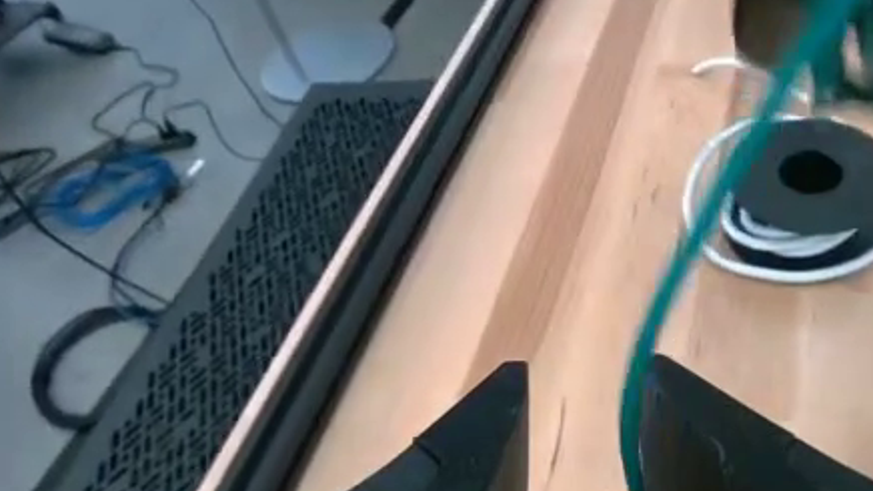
(1) Along the tool's pointing axis, how far past the tip is the black flat-flanged plastic spool at column 817, row 189 (centimetres)? Leave out the unit.
Solution: 18.0
(2) right of the claw: the black flat-flanged plastic spool at column 817, row 189?
Solution: Yes.
